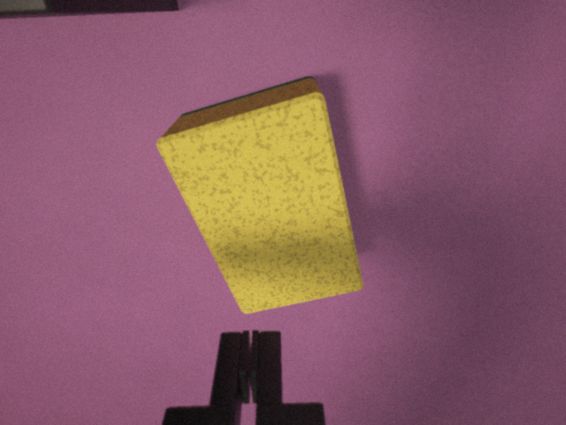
**Please determine how far apart point (336, 282) and the sponge at (267, 194) are. Give it in cm. Just the number.**
6.7

**Check if point (390, 245) is closer to camera than point (149, 83).**
No

**Please give distance of point (106, 5) from point (390, 245). Give it in cm. Just the number.**
19.6

**Need the closer of point (352, 42) and point (417, 387) to the camera.**
point (352, 42)

**I need the depth offset of the sponge at (267, 194) relative to point (106, 5), please. Give it in cm. Just the number.**
6.7

